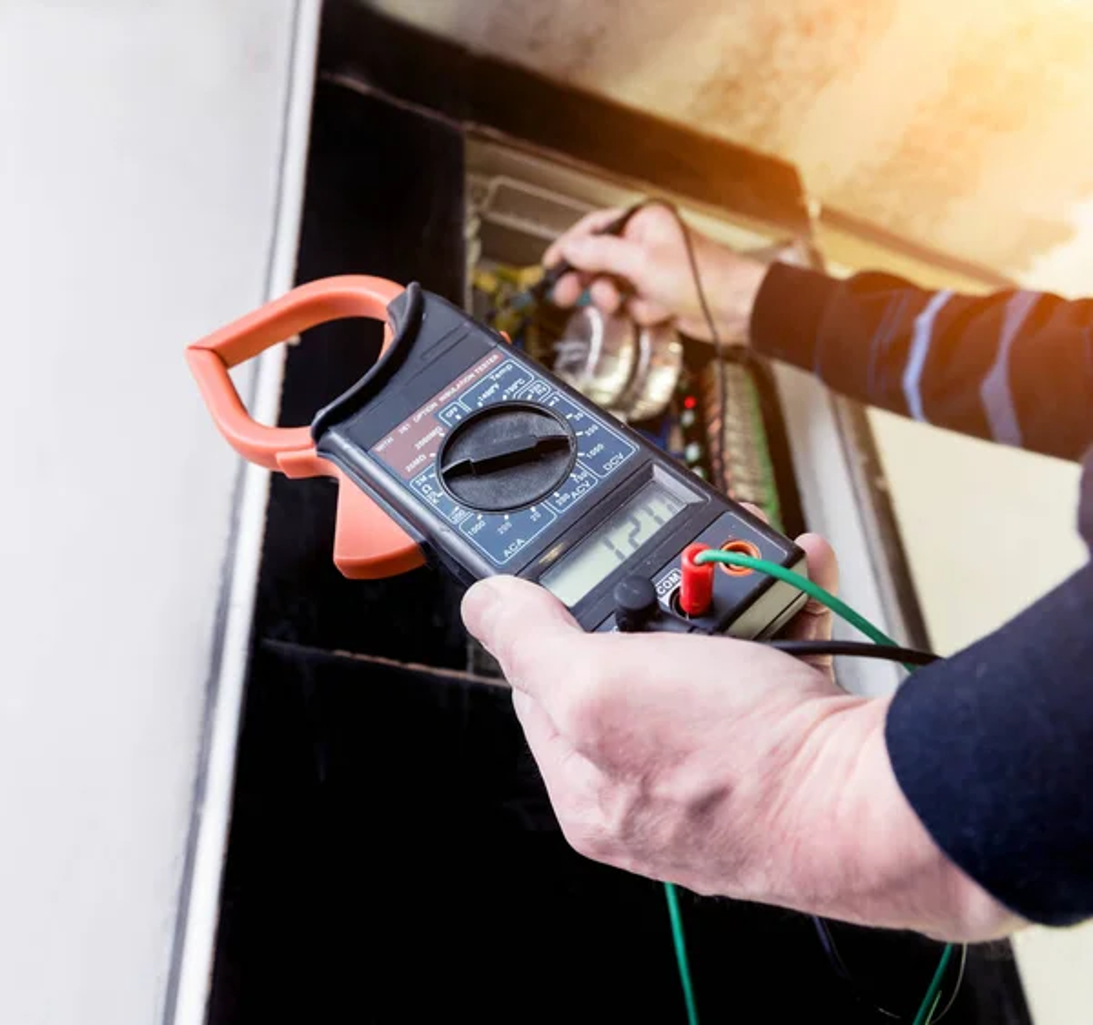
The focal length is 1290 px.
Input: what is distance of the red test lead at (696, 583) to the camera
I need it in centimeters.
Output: 39.1 centimeters
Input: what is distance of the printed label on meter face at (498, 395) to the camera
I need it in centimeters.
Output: 46.5 centimeters
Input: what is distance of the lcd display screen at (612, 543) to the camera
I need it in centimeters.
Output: 42.9 centimeters
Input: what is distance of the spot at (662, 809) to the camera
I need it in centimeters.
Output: 36.3 centimeters
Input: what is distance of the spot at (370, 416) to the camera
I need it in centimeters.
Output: 46.7 centimeters
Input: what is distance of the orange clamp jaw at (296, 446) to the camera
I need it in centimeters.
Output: 46.1 centimeters
